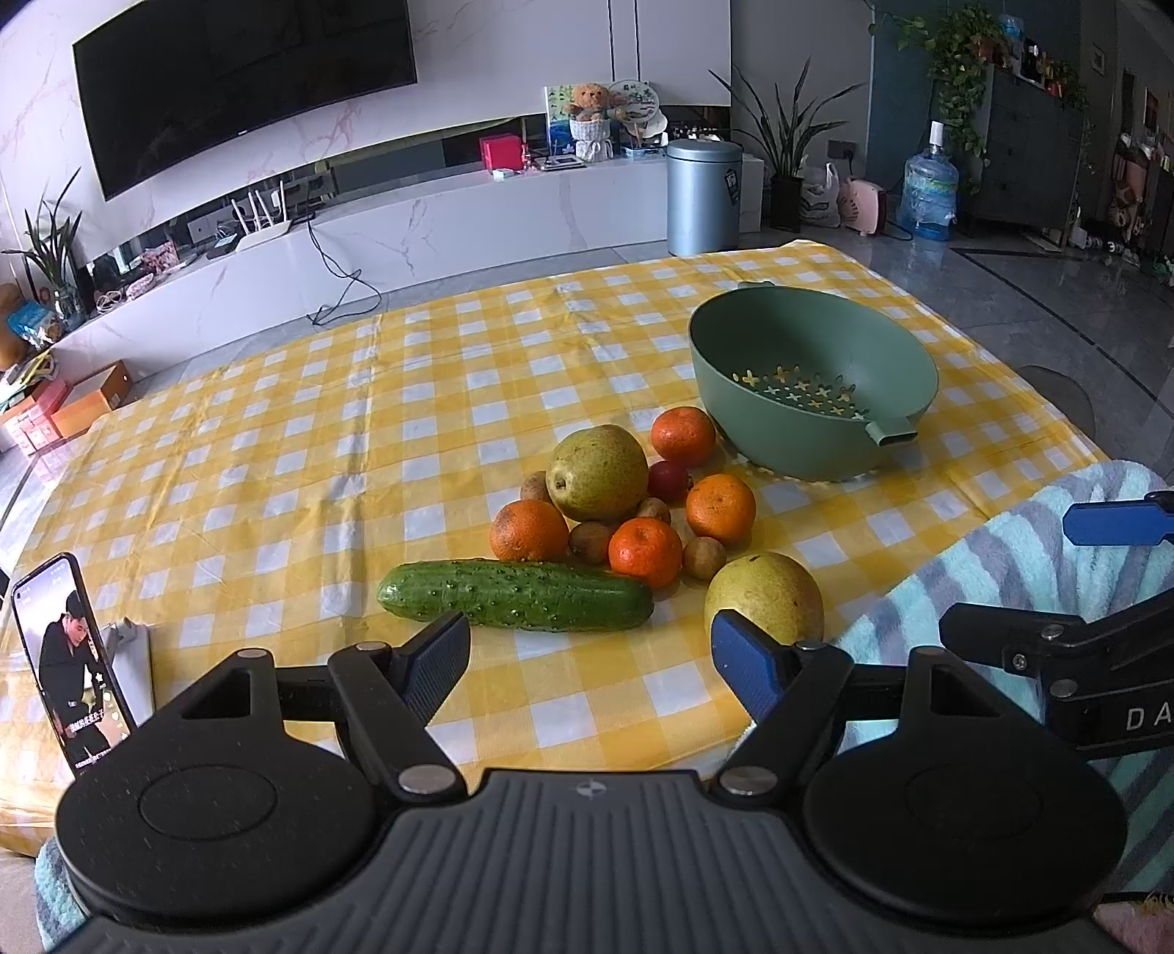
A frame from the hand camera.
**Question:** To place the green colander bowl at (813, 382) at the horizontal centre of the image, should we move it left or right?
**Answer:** left

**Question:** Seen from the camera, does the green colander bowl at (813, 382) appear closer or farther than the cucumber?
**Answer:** farther

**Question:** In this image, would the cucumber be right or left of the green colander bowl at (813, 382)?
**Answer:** left

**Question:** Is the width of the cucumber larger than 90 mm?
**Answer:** no

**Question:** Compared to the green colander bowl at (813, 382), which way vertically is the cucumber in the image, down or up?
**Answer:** down

